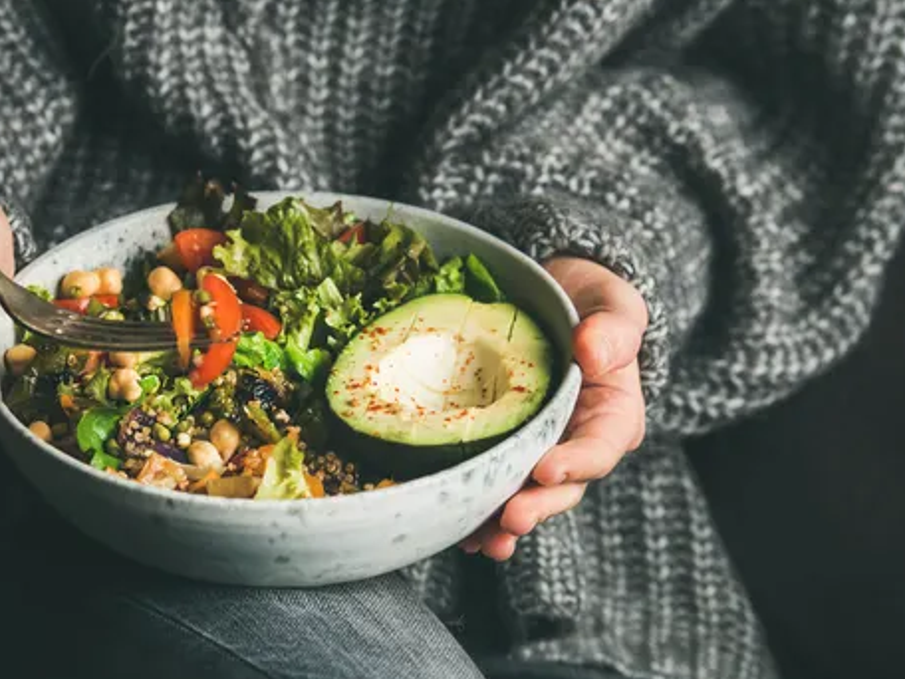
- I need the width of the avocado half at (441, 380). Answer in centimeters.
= 7.4
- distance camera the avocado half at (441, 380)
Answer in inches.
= 26.9
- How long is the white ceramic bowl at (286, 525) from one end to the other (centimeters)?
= 16.7
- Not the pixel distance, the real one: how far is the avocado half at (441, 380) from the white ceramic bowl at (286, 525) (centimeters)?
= 9.8
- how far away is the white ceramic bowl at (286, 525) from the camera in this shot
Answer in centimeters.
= 61.0
